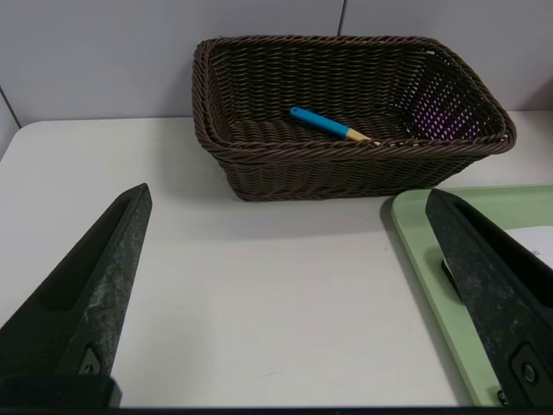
Query: the blue handle further than 70 centimetres from cam
(yes/no)
Result: No
